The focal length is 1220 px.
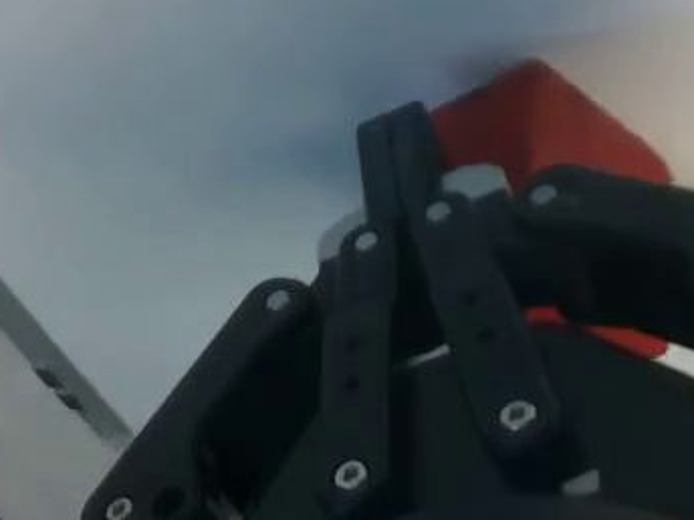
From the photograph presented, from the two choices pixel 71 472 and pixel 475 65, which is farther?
pixel 71 472

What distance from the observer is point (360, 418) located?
0.15 meters

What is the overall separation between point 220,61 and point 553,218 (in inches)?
4.94

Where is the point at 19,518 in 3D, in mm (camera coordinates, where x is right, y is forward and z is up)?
(-195, 712, -154)

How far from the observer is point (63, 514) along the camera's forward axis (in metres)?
0.69

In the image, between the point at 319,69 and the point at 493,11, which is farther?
the point at 319,69

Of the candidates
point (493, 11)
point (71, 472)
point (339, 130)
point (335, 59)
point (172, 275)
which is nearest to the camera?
point (493, 11)

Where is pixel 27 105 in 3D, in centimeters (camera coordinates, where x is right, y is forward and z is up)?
(-8.2, 31.2, 3.9)

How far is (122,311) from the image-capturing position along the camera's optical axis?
409mm

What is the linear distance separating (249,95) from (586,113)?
0.08m

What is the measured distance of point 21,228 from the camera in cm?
36.9

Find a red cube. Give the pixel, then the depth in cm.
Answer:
(551,125), 26.2 cm

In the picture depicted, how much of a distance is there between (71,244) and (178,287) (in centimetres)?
3.7

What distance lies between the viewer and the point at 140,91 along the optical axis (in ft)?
0.98

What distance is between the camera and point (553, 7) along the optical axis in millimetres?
253

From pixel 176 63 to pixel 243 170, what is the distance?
0.04m

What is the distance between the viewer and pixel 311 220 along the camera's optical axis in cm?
33.9

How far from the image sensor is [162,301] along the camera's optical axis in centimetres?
39.8
